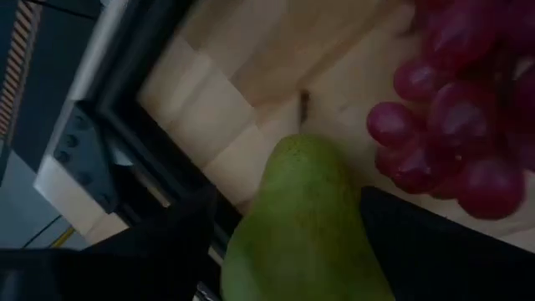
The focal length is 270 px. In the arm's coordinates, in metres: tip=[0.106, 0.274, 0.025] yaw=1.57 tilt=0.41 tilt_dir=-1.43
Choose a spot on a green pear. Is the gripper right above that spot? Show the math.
Green pear: pixel (305, 226)
Where the gripper would land: (294, 200)
Offset right in the picture: about 0.009 m
Offset up in the picture: about 0.001 m
Picture right, in the arm's axes = (cos(yaw), sin(yaw)) = (cos(1.57), sin(1.57)) = (0.001, 1.000)
Picture up, in the arm's axes = (-sin(yaw), cos(yaw)) = (-1.000, 0.001)
Move = offset right * picture right + offset up * picture up = 0.009 * (0.001, 1.000) + 0.001 * (-1.000, 0.001) = (-0.001, 0.009) m
Goal = tip + move = (0.106, 0.274) + (-0.001, 0.009) = (0.105, 0.283) m
Length of the move = sqrt((-0.001)^2 + 0.009^2) = 0.009 m
Lined up (within 0.02 m)? 0.009 < 0.02, so yes
